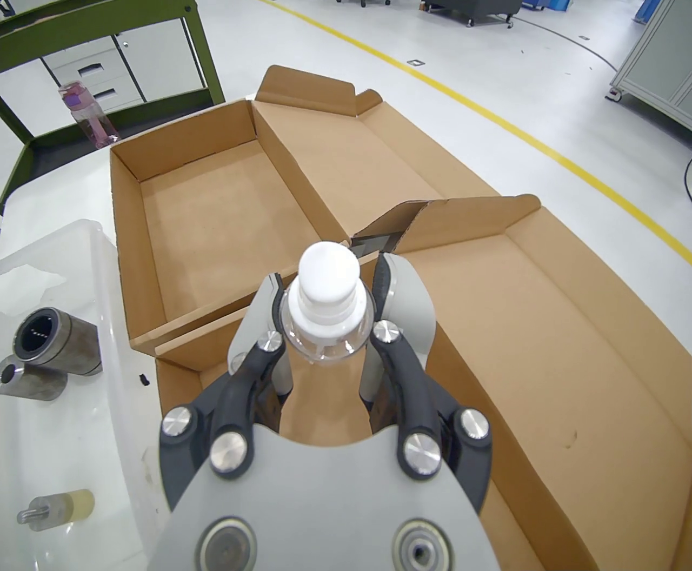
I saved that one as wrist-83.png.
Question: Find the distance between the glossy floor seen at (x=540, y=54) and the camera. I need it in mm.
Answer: 2205 mm.

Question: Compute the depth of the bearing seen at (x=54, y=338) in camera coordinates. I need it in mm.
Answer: 210 mm.

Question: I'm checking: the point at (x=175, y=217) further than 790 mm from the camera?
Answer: No.

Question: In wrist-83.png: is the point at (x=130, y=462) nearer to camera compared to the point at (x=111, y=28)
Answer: Yes.

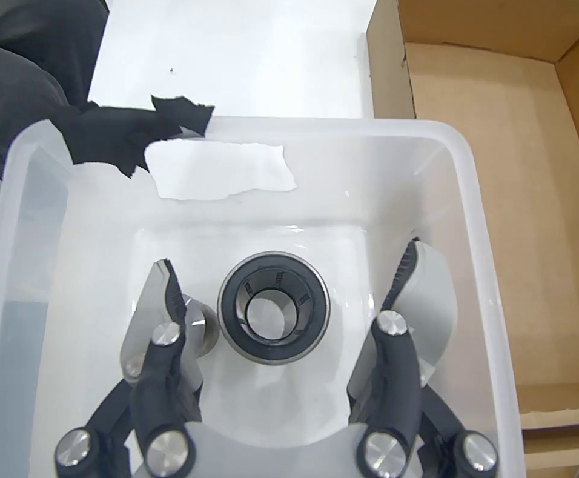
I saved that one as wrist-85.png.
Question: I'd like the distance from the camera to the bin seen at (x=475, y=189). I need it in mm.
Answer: 123 mm.

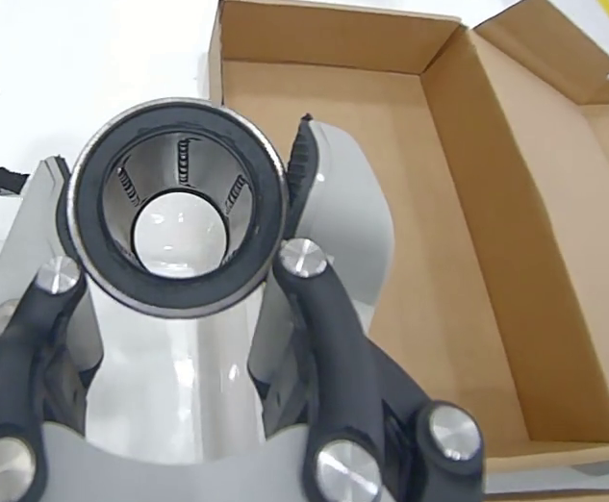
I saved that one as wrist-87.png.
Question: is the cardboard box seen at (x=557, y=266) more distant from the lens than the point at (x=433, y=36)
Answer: No.

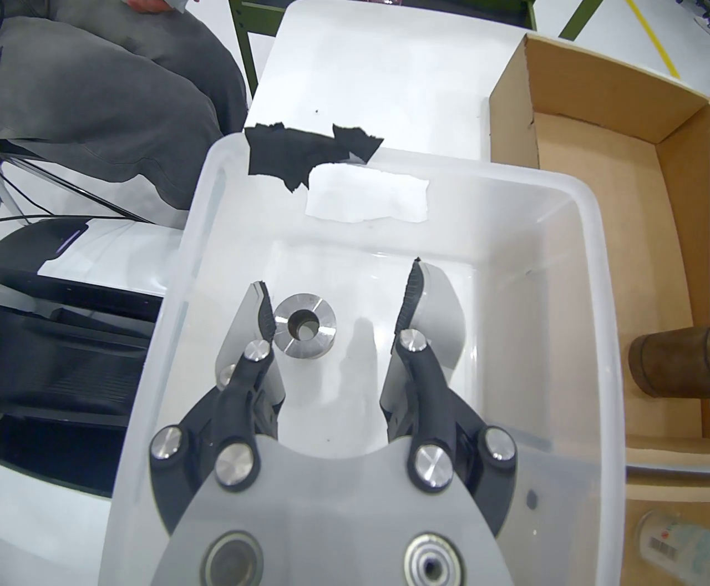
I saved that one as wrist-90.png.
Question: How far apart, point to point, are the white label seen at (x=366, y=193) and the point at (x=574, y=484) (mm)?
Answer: 175 mm.

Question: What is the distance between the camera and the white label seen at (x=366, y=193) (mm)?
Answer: 157 mm.

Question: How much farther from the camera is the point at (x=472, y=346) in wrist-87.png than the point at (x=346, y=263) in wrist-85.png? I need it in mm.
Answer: 154 mm.

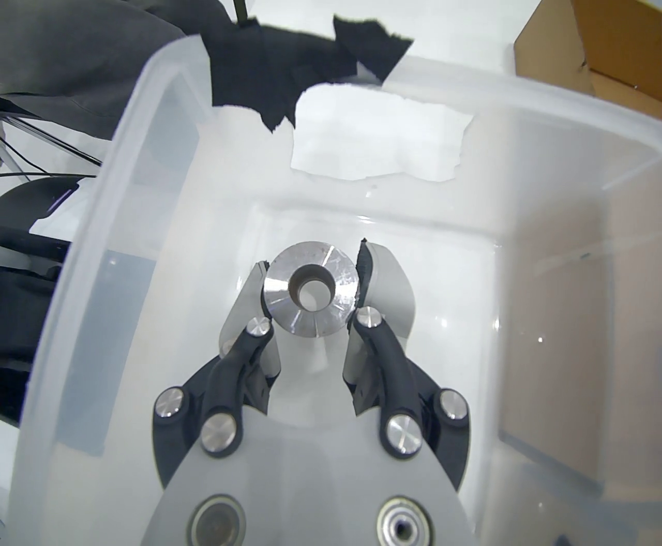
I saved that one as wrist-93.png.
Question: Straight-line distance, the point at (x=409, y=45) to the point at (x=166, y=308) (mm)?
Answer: 172 mm.

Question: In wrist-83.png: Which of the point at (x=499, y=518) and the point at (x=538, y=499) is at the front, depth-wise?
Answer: The point at (x=538, y=499).

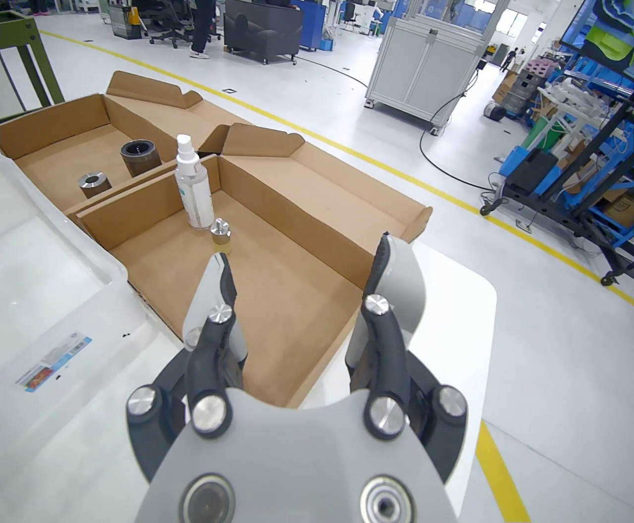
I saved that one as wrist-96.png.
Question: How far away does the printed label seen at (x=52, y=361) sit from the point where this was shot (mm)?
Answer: 186 mm.

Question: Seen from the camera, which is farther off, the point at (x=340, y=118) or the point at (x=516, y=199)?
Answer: The point at (x=340, y=118).

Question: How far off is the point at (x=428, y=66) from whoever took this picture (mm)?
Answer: 2048 mm.

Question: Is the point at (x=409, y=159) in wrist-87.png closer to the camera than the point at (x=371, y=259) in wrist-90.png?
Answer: No.

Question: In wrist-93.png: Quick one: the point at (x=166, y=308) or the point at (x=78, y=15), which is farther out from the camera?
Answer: The point at (x=78, y=15).

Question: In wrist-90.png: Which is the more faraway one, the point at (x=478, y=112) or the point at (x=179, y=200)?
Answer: The point at (x=179, y=200).

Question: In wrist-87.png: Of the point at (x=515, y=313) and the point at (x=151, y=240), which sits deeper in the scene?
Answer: The point at (x=515, y=313).

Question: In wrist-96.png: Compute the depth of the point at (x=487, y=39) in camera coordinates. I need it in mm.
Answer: 1676 mm.

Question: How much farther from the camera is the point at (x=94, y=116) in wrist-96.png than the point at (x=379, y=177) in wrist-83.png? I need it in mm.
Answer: 130 mm.

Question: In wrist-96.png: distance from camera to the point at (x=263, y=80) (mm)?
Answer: 2697 mm.

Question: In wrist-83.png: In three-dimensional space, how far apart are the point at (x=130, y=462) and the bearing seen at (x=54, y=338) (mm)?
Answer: 152 mm.

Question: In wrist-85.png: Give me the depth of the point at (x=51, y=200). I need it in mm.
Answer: 132 mm.

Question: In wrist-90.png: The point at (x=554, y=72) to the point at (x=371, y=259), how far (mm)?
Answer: 251 mm.

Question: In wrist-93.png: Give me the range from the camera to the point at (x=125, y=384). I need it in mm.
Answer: 140 mm.

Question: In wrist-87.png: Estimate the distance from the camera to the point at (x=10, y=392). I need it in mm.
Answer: 65 mm.

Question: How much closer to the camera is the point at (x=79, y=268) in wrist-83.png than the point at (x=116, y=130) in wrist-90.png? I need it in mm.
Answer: 105 mm.

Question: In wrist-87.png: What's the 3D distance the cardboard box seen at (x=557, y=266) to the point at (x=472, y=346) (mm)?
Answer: 79 mm.

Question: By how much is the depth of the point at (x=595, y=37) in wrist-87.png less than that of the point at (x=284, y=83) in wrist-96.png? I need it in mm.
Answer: 1010 mm.

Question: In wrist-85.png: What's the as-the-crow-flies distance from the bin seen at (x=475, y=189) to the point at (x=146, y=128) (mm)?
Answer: 144 mm.

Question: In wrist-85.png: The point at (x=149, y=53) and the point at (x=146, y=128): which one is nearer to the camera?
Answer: The point at (x=146, y=128).

